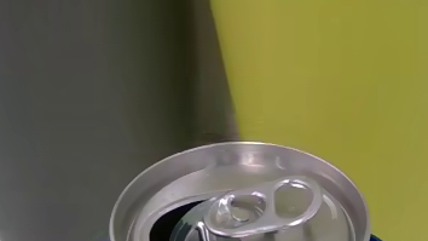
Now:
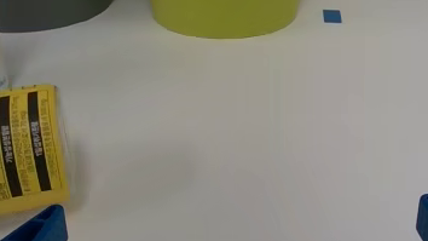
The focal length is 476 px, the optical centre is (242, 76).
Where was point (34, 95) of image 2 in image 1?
out of view
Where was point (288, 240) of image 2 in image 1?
out of view
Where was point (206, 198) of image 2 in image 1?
out of view
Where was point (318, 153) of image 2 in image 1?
out of view
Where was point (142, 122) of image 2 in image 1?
out of view
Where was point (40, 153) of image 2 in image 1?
out of view
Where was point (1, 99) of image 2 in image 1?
out of view
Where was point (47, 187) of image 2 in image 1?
out of view
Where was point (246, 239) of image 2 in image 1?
out of view
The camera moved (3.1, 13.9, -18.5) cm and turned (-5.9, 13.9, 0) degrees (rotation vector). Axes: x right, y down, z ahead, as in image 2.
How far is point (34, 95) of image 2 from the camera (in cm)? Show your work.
In image 1: out of view, so can't triangulate
Estimated depth ≈ 23.8 cm
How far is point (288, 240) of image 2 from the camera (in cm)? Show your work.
In image 1: out of view, so can't triangulate
Estimated depth ≈ 23.9 cm
